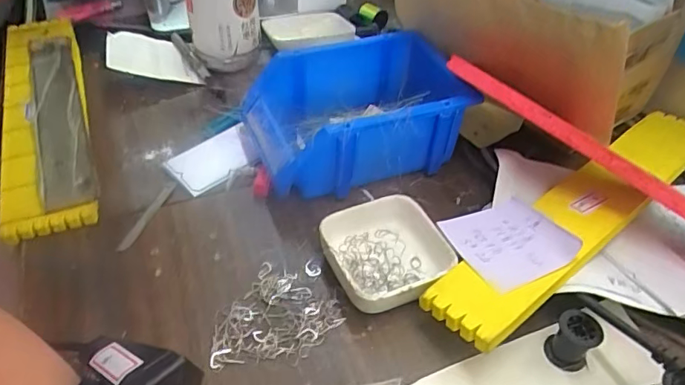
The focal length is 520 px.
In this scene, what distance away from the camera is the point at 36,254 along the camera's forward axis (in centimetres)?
39.6

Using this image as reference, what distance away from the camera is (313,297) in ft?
1.210

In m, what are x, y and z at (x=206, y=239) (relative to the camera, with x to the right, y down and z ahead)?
(-0.107, 0.037, 0.406)

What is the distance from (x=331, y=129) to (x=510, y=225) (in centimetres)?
14.9

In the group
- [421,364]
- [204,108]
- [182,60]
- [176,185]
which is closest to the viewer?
[421,364]

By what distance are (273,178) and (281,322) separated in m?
0.127

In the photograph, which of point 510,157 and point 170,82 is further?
point 170,82

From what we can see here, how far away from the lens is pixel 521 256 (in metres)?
0.358

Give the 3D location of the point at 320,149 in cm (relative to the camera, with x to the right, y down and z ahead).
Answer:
(-1.7, -3.3, 39.3)

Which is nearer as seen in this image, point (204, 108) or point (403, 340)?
point (403, 340)

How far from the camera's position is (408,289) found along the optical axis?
0.342 metres

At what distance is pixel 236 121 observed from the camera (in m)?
0.485

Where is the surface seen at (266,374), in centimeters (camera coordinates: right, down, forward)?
(-4.9, 11.8, 33.3)

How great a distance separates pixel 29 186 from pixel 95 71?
0.208m

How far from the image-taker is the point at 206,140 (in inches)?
19.12

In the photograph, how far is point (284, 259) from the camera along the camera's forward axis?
402mm

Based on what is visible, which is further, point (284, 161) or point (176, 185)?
point (176, 185)

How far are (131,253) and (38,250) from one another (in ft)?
0.246

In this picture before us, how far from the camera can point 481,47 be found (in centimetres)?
40.6

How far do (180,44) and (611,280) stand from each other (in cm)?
50.9

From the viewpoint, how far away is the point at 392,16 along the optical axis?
609 mm

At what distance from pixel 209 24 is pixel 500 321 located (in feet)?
1.460

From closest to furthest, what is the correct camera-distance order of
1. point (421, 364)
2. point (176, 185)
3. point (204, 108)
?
point (421, 364)
point (176, 185)
point (204, 108)
